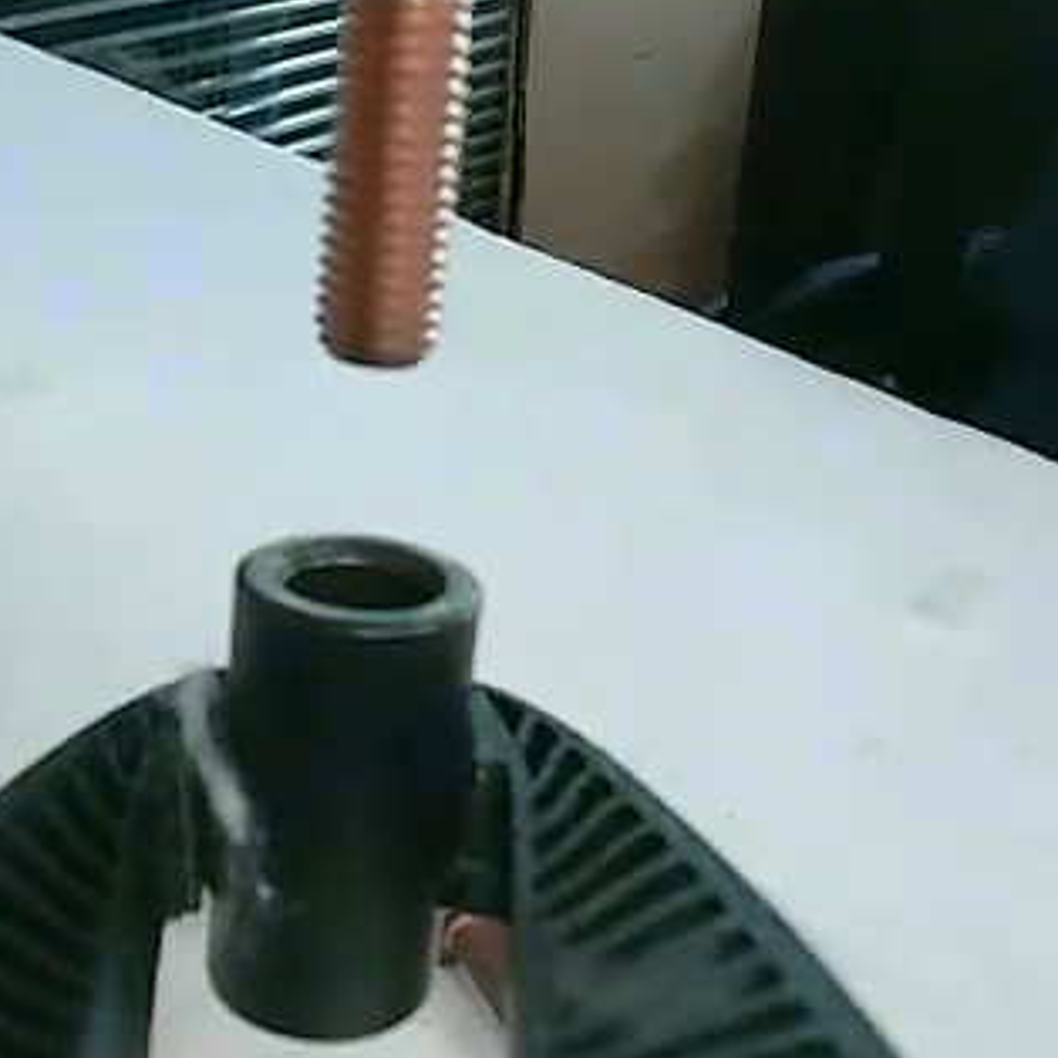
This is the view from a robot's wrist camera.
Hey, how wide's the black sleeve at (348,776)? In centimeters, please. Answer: 2 centimeters
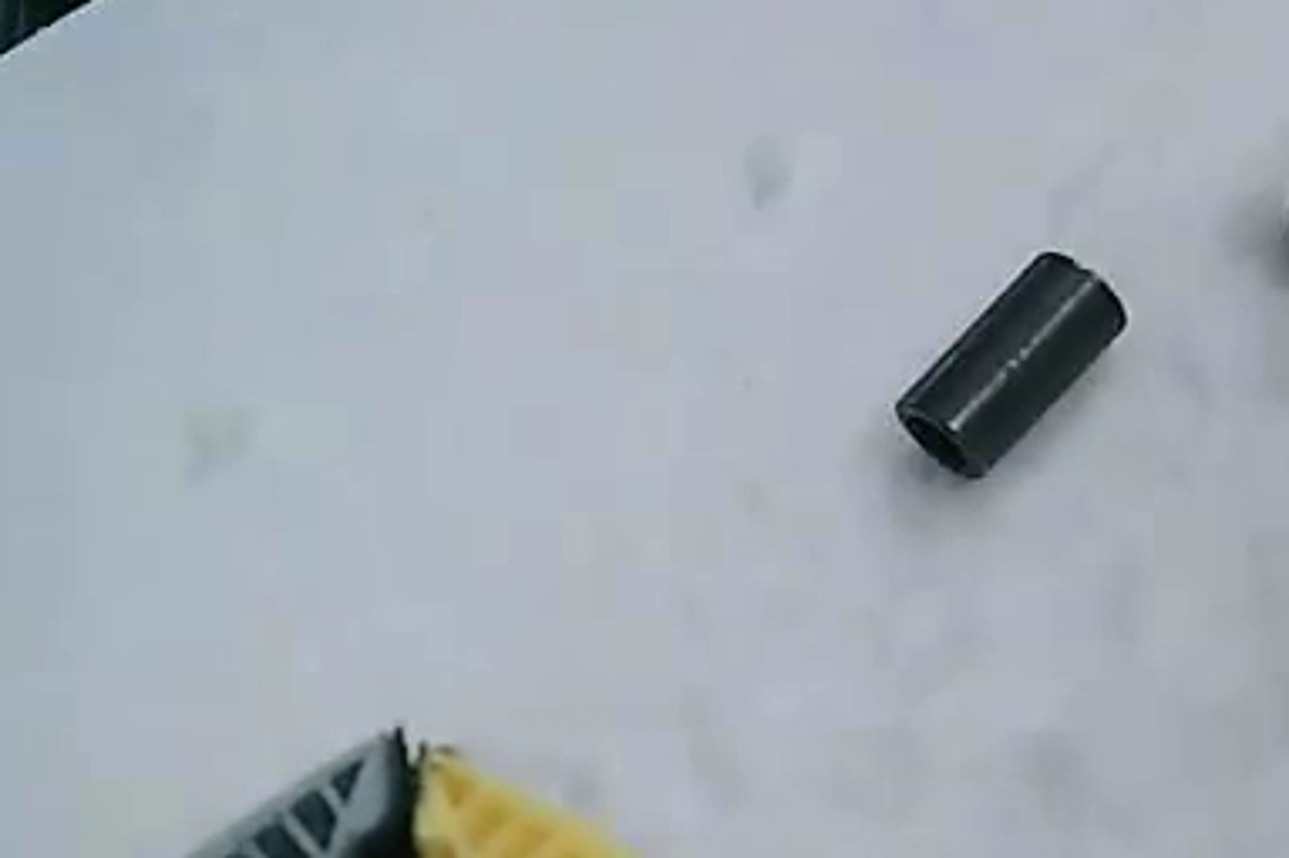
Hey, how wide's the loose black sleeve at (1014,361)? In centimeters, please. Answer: 2 centimeters
